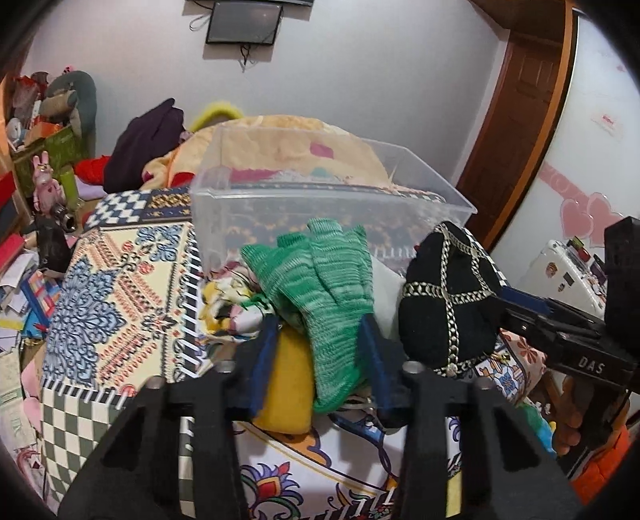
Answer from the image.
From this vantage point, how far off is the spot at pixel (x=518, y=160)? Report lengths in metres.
It's about 1.39 metres away.
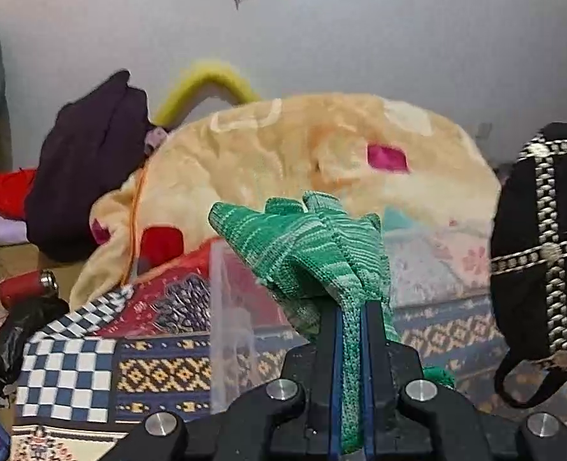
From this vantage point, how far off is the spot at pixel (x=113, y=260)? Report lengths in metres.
It's about 0.54 metres away.
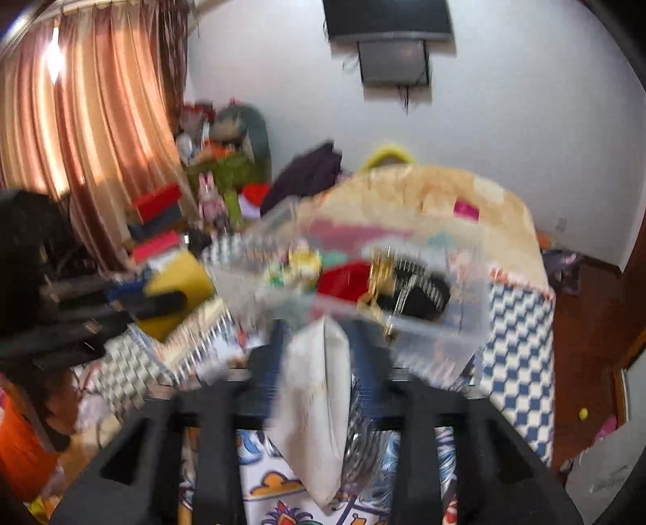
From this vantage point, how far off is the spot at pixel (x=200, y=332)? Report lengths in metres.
It's about 0.28 metres away.
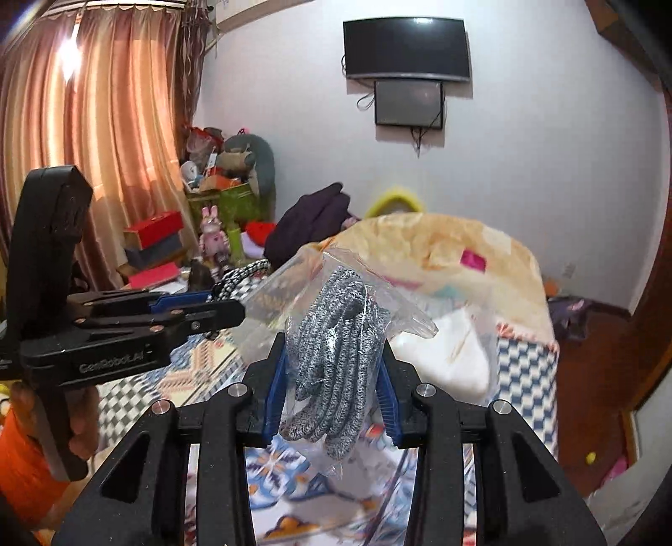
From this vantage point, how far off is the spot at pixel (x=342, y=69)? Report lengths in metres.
It's about 1.24 metres away.
